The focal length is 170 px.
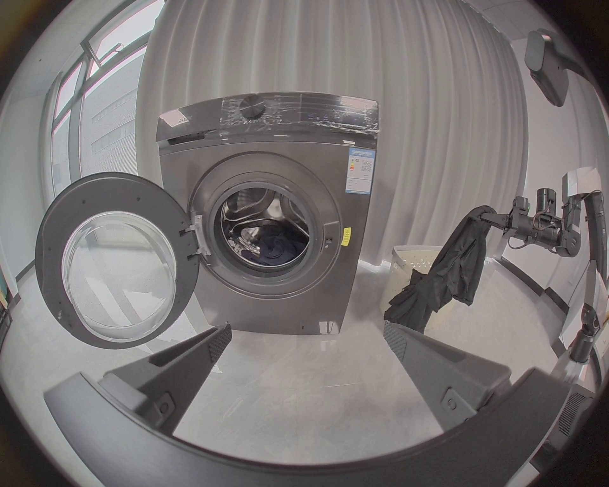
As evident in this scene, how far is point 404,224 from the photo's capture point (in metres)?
1.02

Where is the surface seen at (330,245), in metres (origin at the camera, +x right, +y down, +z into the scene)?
(0.075, 0.006, 0.466)

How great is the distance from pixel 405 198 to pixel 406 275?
64.9cm

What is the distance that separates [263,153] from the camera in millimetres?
352

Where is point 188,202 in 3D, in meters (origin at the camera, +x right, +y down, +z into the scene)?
(-0.324, -0.115, 0.397)

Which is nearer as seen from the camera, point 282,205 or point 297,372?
point 297,372

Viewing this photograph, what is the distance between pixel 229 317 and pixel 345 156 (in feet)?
2.28

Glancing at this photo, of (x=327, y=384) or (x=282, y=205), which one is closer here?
(x=327, y=384)

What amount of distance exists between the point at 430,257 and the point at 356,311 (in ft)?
1.60

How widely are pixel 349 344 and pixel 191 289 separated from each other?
0.64 meters

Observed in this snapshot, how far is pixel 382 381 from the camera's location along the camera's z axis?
0.46 metres

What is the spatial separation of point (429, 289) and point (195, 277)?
670mm

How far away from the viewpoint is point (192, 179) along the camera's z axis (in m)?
0.37

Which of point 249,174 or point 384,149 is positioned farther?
point 384,149

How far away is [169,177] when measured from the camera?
36.2cm

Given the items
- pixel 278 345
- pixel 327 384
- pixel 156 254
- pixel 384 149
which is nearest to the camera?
pixel 156 254

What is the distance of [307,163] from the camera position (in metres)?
0.36

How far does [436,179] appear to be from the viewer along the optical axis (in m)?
0.88

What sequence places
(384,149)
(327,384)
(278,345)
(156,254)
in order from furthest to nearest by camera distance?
(384,149), (278,345), (327,384), (156,254)

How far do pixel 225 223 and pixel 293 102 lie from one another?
1.851ft

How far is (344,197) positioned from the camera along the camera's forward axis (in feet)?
1.31

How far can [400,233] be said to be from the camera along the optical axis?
1.06 meters

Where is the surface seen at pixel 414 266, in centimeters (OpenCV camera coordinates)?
(57.5, 12.3, 75.8)
